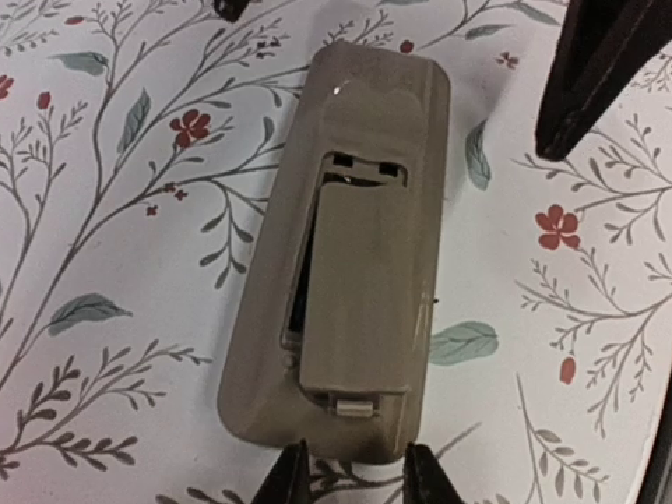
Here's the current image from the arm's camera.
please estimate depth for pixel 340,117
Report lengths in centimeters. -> 13.3 centimeters
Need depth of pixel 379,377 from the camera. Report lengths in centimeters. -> 9.7 centimeters
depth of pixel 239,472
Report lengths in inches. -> 4.5 inches
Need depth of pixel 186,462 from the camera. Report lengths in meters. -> 0.114 meters
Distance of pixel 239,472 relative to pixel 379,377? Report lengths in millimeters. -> 50 millimeters
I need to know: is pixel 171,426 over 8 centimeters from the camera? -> yes
